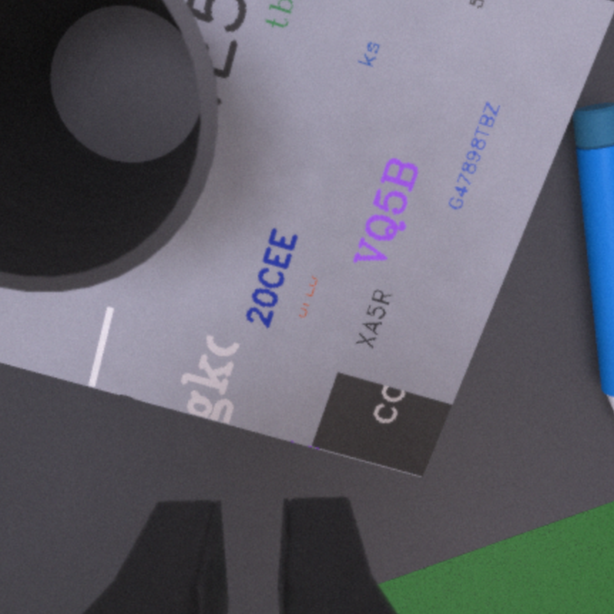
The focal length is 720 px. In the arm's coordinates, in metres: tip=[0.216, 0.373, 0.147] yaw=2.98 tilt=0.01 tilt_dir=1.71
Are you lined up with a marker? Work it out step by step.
Marker: at (610, 255)
Going straight down, the gripper lands at: (283, 296)
Gap right in the image ≈ 0.104 m
Gap up in the image ≈ 0.004 m
Image right, in the arm's axes = (cos(yaw), sin(yaw)) = (cos(2.98), sin(2.98)) = (-0.987, 0.161)
Image up, in the arm's axes = (-sin(yaw), cos(yaw)) = (-0.161, -0.987)
Move = gap right * image right + gap up * image up = 0.104 * (-0.987, 0.161) + 0.004 * (-0.161, -0.987) = (-0.103, 0.013) m
Target = tip + move = (0.216, 0.373) + (-0.103, 0.013) = (0.113, 0.386) m
Length of the move = sqrt((-0.103)^2 + 0.013^2) = 0.104 m
Lined up (within 0.02 m)? 0.104 >= 0.02, so no
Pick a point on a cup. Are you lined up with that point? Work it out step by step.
Cup: at (30, 103)
Going straight down, the gripper lands at: (283, 296)
Gap right in the image ≈ -0.060 m
Gap up in the image ≈ 0.059 m
Image right, in the arm's axes = (cos(yaw), sin(yaw)) = (cos(2.98), sin(2.98)) = (-0.987, 0.161)
Image up, in the arm's axes = (-sin(yaw), cos(yaw)) = (-0.161, -0.987)
Move = gap right * image right + gap up * image up = -0.060 * (-0.987, 0.161) + 0.059 * (-0.161, -0.987) = (0.050, -0.068) m
Target = tip + move = (0.216, 0.373) + (0.050, -0.068) = (0.266, 0.305) m
Length of the move = sqrt(0.050^2 + (-0.068)^2) = 0.084 m
Lined up (within 0.02 m)? 0.084 >= 0.02, so no
